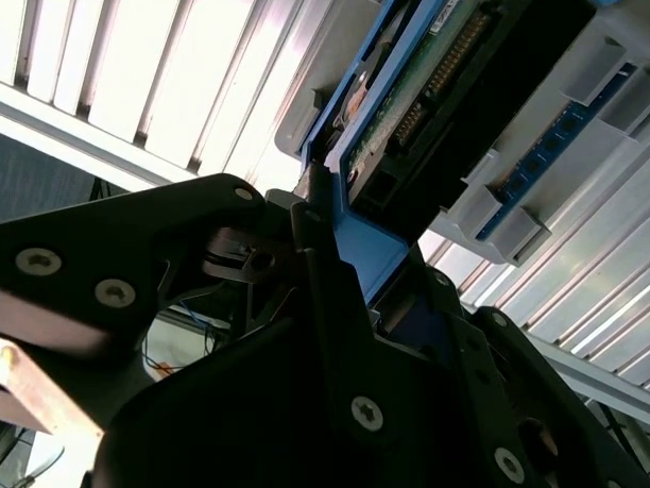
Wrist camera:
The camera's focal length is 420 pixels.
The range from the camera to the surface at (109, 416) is 6.2 centimetres.
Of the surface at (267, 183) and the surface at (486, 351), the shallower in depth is the surface at (486, 351).
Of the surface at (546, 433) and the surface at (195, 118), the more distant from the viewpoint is the surface at (195, 118).
